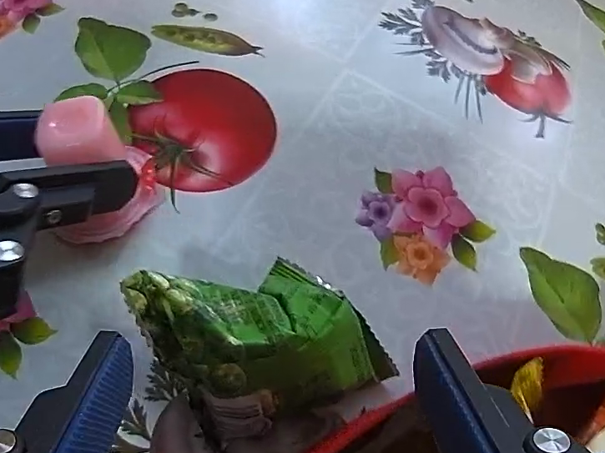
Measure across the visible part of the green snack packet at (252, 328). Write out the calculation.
Real size ≈ 5.7 cm
Edge pixels: (165, 367), (338, 291)
Size in the image = √((338 - 165)² + (367 - 291)²) = 189 px
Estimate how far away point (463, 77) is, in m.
0.26
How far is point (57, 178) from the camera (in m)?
0.15
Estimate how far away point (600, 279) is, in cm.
20.4
